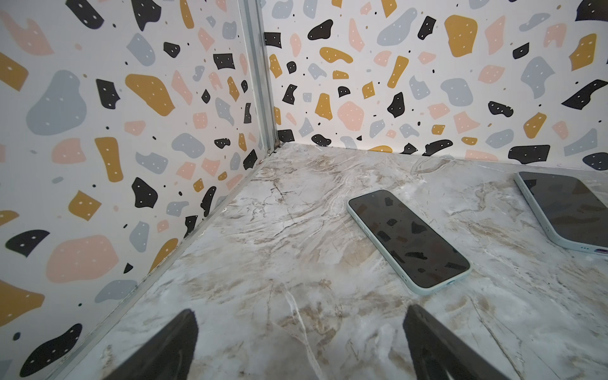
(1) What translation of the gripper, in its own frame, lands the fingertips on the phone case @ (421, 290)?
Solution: 12.1 cm right, 8.0 cm down, 8.7 cm forward.
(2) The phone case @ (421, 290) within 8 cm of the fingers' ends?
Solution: No.
